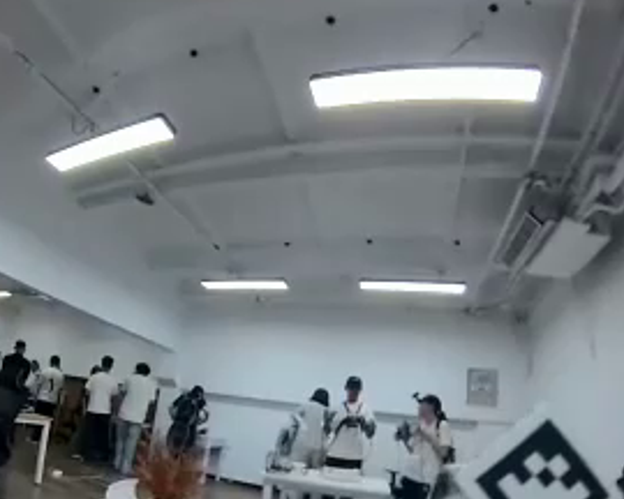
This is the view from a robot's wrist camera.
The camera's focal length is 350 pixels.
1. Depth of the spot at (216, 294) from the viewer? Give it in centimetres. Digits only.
568.9
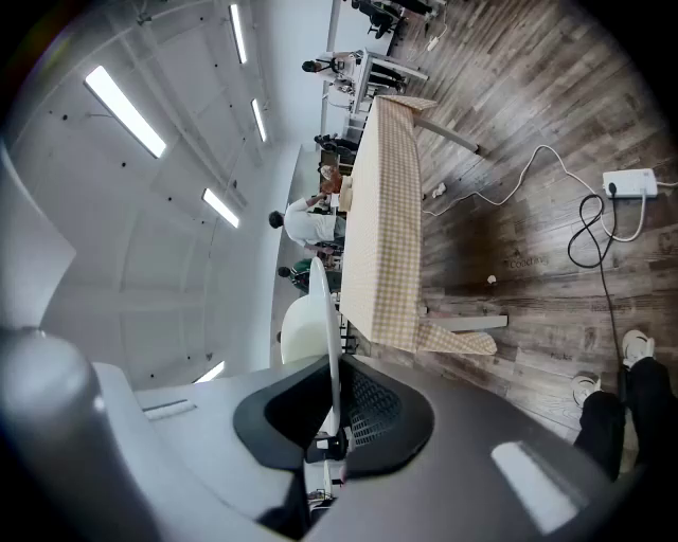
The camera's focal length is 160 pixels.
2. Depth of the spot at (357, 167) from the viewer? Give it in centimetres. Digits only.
101.8
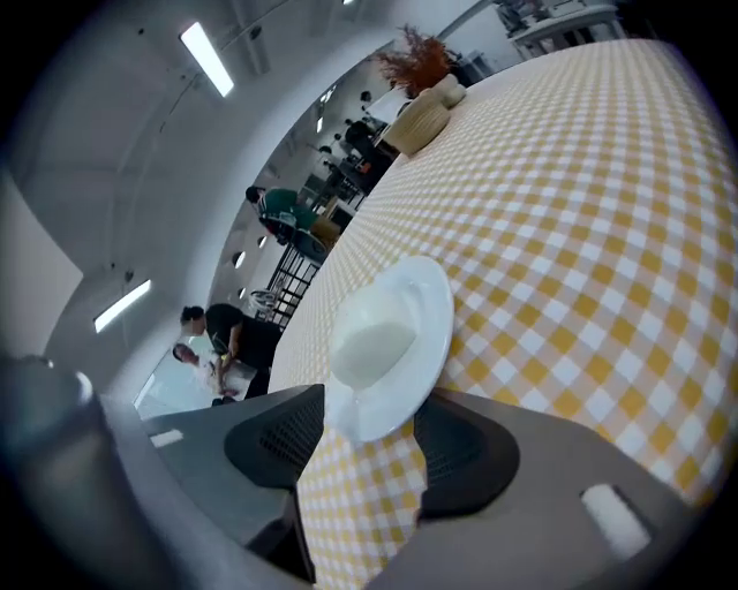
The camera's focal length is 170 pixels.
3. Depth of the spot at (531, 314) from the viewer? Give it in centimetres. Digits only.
7.1
